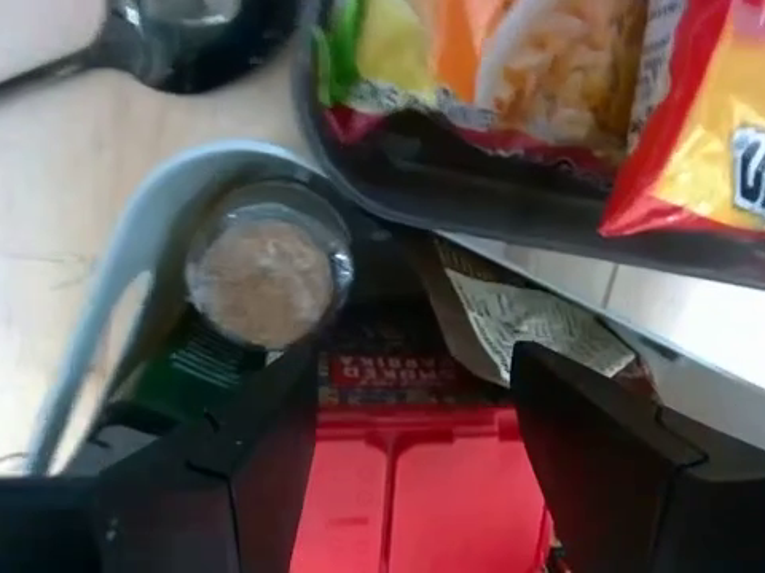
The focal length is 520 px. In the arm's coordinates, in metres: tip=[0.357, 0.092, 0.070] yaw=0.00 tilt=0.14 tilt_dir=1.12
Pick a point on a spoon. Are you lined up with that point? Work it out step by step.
Spoon: at (185, 45)
Spot straight below the gripper: (394, 288)
Gap right in the picture ≈ -0.059 m
Gap up in the picture ≈ 0.073 m
Picture right, in the arm's axes = (cos(yaw), sin(yaw)) = (cos(0.00), sin(0.00)) = (1.000, 0.000)
Picture up, in the arm's axes = (-sin(yaw), cos(yaw)) = (0.000, 1.000)
Move = gap right × picture right + gap up × picture up = -0.059 × (1.000, 0.000) + 0.073 × (0.000, 1.000) = (-0.059, 0.073) m
Target = tip + move = (0.357, 0.092) + (-0.059, 0.073) = (0.298, 0.165) m
Length of the move = √((-0.059)² + 0.073²) = 0.094 m
Lined up (within 0.02 m)? 0.094 ≥ 0.02, so no
